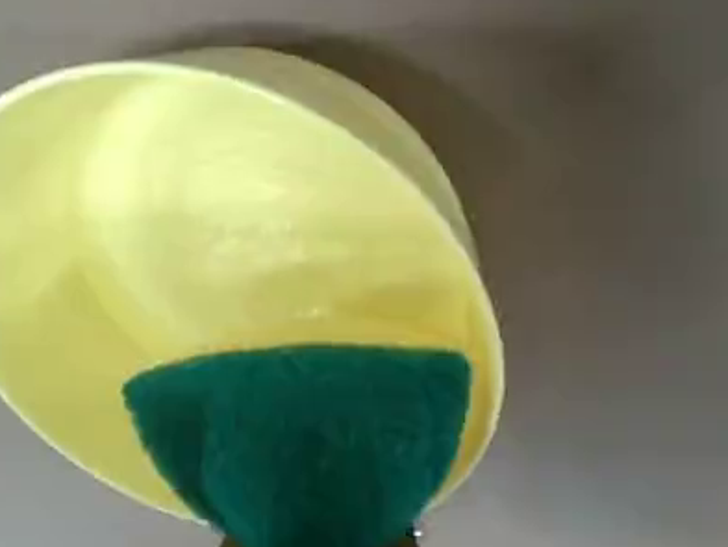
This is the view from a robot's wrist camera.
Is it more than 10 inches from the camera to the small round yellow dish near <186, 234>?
no
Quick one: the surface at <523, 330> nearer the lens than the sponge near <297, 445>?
no
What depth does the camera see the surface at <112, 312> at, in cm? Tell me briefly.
The surface at <112, 312> appears at a camera distance of 18.4 centimeters.
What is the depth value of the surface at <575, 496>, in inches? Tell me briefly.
The depth of the surface at <575, 496> is 8.2 inches.
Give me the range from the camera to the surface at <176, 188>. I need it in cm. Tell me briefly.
The camera sees the surface at <176, 188> at a depth of 17.1 centimeters.
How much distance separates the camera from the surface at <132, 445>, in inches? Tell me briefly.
From the viewpoint of this photo, the surface at <132, 445> is 7.0 inches away.
